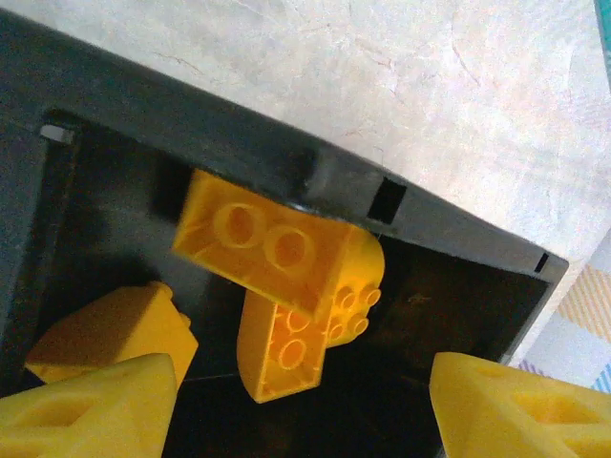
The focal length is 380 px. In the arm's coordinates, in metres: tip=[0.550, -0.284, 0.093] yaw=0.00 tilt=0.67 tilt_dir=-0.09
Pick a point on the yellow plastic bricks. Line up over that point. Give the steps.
Yellow plastic bricks: pixel (277, 250)
Going straight down, the gripper lands at: (197, 263)
Offset right in the picture: about 0.011 m
Offset up in the picture: about 0.019 m
Picture right, in the arm's axes = (cos(yaw), sin(yaw)) = (cos(0.00), sin(0.00)) = (1.000, 0.000)
Picture up, in the arm's axes = (-sin(yaw), cos(yaw)) = (0.000, 1.000)
Move = offset right * picture right + offset up * picture up = 0.011 * (1.000, 0.000) + 0.019 * (0.000, 1.000) = (0.011, 0.019) m
New position = tip + move = (0.550, -0.284) + (0.011, 0.019) = (0.561, -0.265) m
Length of the move = sqrt(0.011^2 + 0.019^2) = 0.022 m
Lined up before moving (within 0.02 m)? 0.022 >= 0.02, so no
